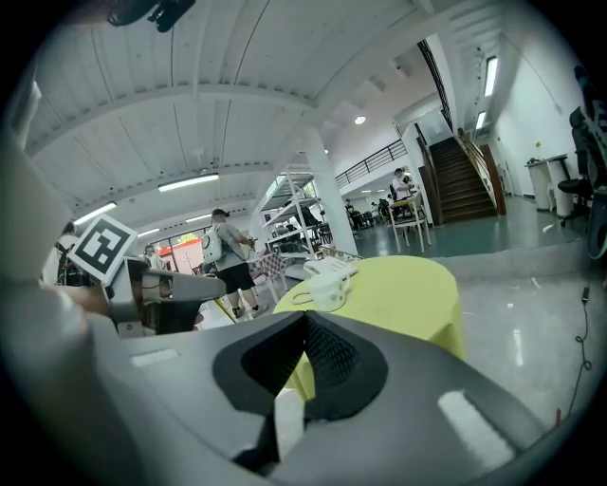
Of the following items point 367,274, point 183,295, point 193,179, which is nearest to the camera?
point 183,295

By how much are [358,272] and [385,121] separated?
6.73 meters

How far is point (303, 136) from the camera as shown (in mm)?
2100

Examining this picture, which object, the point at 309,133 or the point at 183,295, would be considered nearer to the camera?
the point at 183,295

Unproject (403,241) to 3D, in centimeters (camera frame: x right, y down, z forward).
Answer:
(168.4, 1.3, 218.1)

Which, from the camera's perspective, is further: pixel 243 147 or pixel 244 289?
pixel 243 147

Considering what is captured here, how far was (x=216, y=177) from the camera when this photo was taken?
7.939ft

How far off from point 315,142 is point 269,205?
1775mm

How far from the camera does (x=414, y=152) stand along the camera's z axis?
2.37 m

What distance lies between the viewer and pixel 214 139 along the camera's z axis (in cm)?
181.0

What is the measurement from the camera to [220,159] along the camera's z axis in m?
2.40

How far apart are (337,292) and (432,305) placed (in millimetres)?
231

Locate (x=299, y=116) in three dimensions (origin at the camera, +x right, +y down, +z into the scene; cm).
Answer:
(-10.2, -206.1, 193.2)

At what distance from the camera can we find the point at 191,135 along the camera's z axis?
1.50 metres

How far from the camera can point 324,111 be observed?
1676 millimetres

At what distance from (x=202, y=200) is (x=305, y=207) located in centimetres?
390.9

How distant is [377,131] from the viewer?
4.66 m

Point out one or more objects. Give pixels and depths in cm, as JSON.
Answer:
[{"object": "cup", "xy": [327, 292], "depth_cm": 35.8}]
